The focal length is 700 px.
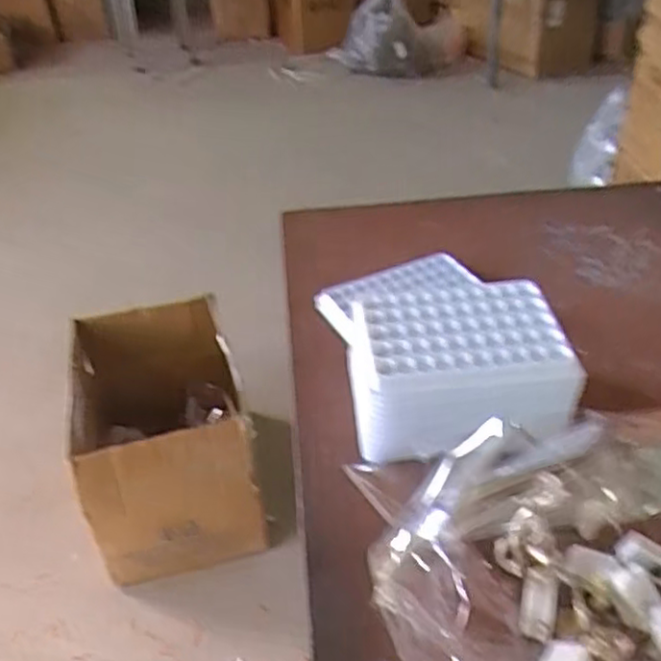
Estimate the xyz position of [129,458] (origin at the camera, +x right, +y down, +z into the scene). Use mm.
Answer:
(-292, 186, 1018)

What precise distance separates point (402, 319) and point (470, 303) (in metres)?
0.051

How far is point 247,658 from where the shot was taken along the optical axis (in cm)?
108.0

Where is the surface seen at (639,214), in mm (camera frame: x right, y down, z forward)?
(302, -113, 684)

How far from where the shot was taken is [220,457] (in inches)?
41.18

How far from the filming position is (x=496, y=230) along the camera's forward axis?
726 millimetres

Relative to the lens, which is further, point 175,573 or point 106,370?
point 106,370

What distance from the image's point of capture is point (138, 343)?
4.304 feet

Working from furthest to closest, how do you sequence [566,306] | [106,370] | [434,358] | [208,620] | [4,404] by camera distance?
[4,404], [106,370], [208,620], [566,306], [434,358]

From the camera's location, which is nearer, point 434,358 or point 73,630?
point 434,358

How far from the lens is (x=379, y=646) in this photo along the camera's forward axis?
1.155 ft

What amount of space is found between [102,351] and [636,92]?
1207 mm

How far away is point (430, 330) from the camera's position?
444 mm

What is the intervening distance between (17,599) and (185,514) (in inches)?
14.63

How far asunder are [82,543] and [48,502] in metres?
0.142

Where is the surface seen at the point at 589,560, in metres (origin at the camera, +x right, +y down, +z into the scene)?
(0.138, 0.123, 0.373)

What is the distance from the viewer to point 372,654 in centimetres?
35.0

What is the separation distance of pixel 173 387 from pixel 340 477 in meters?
0.916

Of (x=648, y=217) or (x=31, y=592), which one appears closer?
(x=648, y=217)

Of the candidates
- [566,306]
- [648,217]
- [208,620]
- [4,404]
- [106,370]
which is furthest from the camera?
[4,404]

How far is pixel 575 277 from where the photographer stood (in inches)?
23.47

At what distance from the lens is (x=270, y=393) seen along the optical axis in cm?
151.1

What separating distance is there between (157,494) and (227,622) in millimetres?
258
